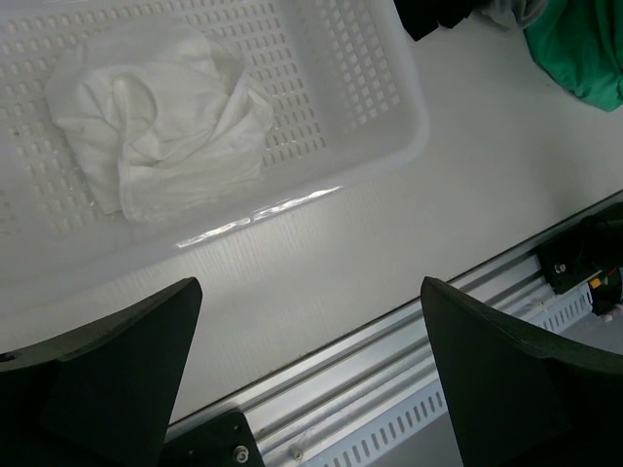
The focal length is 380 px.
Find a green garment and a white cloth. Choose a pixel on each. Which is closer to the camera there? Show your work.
Green garment: at (576, 38), depth: about 51.4 cm
White cloth: at (159, 107), depth: about 27.8 cm
Depths: 27.8 < 51.4
Answer: white cloth
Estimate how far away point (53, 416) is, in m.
0.07
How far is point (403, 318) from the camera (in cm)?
41.1
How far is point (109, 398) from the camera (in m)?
0.08
